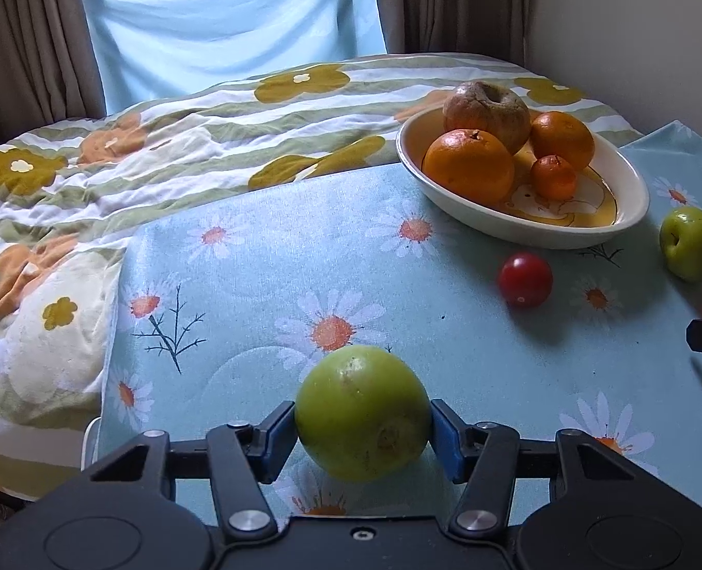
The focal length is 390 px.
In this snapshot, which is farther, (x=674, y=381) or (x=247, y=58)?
(x=247, y=58)

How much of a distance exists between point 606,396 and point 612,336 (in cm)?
4.2

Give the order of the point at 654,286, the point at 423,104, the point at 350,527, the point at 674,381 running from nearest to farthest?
the point at 350,527 < the point at 674,381 < the point at 654,286 < the point at 423,104

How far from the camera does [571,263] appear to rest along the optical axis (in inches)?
8.75

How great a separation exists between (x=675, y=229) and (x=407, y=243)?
19.3cm

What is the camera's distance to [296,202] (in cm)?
28.9

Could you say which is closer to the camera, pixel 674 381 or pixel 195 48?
pixel 674 381

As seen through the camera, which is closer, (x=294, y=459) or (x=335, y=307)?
(x=294, y=459)

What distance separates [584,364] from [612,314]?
4.6 cm

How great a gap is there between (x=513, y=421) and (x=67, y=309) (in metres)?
0.620

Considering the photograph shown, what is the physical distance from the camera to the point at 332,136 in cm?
75.4

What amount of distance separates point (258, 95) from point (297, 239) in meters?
0.875

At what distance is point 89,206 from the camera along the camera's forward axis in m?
0.728

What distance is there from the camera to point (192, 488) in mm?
147

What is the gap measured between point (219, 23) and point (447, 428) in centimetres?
156.8

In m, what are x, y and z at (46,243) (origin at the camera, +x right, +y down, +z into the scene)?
(-0.671, -0.110, 0.651)

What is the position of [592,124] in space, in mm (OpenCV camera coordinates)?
(550, -390, 709)

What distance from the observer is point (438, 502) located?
14.0 centimetres

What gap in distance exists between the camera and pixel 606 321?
7.51 inches

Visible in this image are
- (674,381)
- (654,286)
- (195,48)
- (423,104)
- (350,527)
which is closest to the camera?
(350,527)

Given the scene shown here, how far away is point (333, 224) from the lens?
10.50 inches

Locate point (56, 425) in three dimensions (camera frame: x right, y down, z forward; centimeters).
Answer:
(-43.0, 18.9, 40.7)

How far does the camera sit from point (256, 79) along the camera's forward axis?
1047mm
